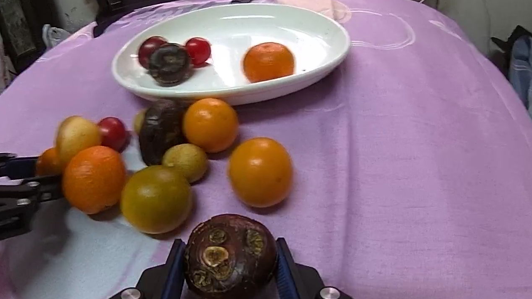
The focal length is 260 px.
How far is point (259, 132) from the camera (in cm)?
18.5
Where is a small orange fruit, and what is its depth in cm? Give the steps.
Position in the image: (210, 121)
Endpoints: (187, 110), (235, 138)
Size in pixels = sqrt((235 - 187)^2 + (138 - 110)^2) = 56 px
Physical size: about 3.7 cm
Distance from the camera = focal length * physical size / size in pixels = 260 * 3.7 / 56 = 17.2 cm
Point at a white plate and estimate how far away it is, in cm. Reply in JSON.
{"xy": [320, 43], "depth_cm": 25.1}
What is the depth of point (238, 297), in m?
0.095
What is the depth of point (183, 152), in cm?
15.3
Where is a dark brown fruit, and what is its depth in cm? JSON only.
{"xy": [231, 252], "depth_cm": 10.2}
